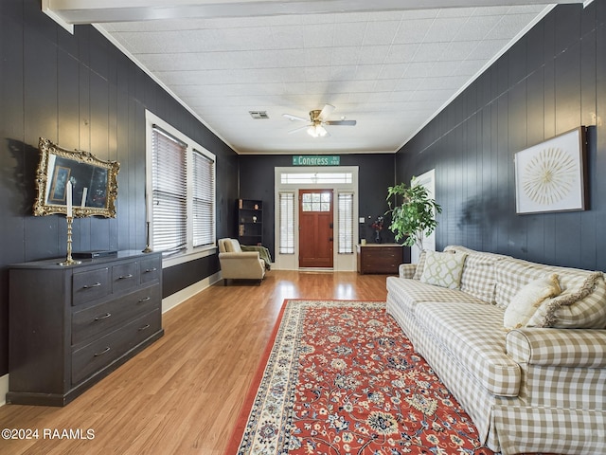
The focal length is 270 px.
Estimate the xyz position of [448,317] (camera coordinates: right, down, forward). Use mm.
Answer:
(1096, 675, 2008)

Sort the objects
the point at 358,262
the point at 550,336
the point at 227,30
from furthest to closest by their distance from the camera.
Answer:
the point at 358,262 > the point at 227,30 > the point at 550,336

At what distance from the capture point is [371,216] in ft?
22.8

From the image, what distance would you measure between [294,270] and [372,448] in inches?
221

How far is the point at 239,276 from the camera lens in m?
5.18

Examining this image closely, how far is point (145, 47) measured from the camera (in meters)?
2.84

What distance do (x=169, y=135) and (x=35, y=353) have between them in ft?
9.52

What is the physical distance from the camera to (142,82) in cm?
321

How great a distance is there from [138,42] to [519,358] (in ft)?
13.4

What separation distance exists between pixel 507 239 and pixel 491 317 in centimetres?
123

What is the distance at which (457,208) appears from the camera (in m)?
3.86

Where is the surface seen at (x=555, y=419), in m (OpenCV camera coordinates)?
(1.29, 0.98, 1.36)

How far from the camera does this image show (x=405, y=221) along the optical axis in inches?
155

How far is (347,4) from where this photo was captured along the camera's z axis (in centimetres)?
197

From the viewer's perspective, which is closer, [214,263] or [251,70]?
[251,70]

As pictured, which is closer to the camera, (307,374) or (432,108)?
(307,374)

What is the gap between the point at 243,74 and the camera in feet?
10.8

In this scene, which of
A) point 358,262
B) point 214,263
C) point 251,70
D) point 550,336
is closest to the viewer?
point 550,336

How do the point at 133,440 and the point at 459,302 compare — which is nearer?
the point at 133,440

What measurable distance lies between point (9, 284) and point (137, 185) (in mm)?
1622

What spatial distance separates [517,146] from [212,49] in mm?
3274

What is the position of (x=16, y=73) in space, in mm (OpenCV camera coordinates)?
(-1968, -1057, 1830)

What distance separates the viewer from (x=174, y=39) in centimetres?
268
